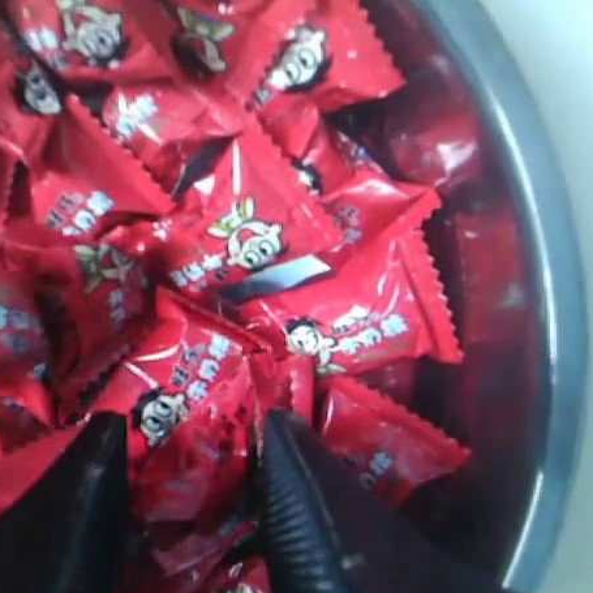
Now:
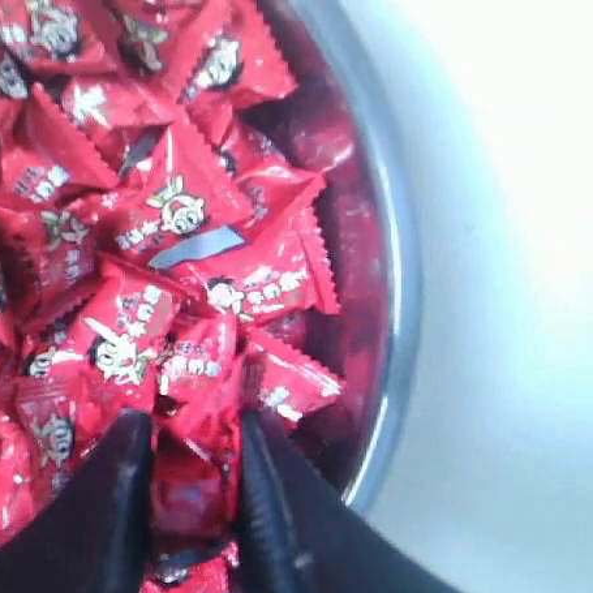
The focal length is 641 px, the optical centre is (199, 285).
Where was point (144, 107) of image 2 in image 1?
[204, 116]
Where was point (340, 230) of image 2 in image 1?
[460, 256]
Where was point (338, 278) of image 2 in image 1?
[459, 318]
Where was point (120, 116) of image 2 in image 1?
[175, 129]
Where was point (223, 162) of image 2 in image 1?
[305, 178]
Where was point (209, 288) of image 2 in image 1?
[287, 331]
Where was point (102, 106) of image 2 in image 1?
[152, 117]
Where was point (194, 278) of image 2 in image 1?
[268, 319]
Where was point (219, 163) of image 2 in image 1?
[300, 180]
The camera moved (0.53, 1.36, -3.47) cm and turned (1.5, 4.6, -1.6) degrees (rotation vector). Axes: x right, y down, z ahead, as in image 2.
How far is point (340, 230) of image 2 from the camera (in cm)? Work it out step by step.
Same point in image 1: (460, 256)
Lens distortion: small
Corrected for the turn = (460, 256) rotated by (-1.5, -4.6, 1.6) degrees = (402, 280)
Disparity in x = 402 − 340 = 62 px
Pixels from centre = 402 − 199 = 203 px
Depth = (focal length × move right − pixels from centre × move ahead) ÷ disparity = (641 × 0.53 − 203 × (-3.47)) ÷ 62 = (339.73 − (-704.41)) ÷ 62 = 1044.14 ÷ 62 = 16.8 cm
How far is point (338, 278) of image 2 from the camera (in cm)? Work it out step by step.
Same point in image 1: (459, 318)
Lens distortion: small
Corrected for the turn = (459, 318) rotated by (-1.5, -4.6, 1.6) degrees = (400, 340)
Disparity in x = 400 − 338 = 62 px
Pixels from centre = 400 − 199 = 201 px
Depth = (focal length × move right − pixels from centre × move ahead) ÷ disparity = (641 × 0.53 − 201 × (-3.47)) ÷ 62 = (339.73 − (-697.47)) ÷ 62 = 1037.2 ÷ 62 = 16.7 cm
